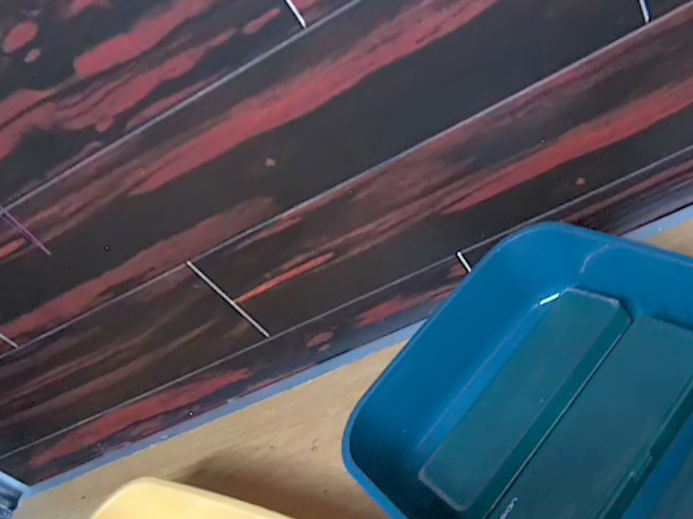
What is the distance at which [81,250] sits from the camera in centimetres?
70.1

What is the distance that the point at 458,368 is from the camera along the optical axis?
0.554 meters

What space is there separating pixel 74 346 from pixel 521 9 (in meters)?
0.548

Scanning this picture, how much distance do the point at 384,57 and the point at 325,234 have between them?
0.554ft

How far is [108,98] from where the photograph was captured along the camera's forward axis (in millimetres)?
601

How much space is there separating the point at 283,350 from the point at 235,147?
222mm

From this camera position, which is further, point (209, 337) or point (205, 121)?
point (209, 337)

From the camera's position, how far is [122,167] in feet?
2.098

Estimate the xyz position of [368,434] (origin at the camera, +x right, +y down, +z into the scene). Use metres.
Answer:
(0.020, 0.127, 0.521)

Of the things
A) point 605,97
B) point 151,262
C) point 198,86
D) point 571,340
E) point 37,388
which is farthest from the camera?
point 37,388

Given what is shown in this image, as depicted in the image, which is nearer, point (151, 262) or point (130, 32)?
point (130, 32)

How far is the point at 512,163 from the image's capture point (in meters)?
0.580

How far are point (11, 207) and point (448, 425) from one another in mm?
416

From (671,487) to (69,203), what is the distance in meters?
0.546

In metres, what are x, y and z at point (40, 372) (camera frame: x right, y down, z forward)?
(-0.310, 0.120, 0.815)

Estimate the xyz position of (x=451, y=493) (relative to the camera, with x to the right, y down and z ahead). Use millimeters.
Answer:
(76, 156, 464)

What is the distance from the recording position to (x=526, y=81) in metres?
0.537

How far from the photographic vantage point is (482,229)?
0.623 m

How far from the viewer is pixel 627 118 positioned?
1.769 feet

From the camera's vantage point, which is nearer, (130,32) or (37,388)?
(130,32)

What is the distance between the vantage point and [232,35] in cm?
55.5

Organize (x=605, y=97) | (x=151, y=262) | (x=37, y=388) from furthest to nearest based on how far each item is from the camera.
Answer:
(x=37, y=388)
(x=151, y=262)
(x=605, y=97)

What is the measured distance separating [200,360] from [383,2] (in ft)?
1.356
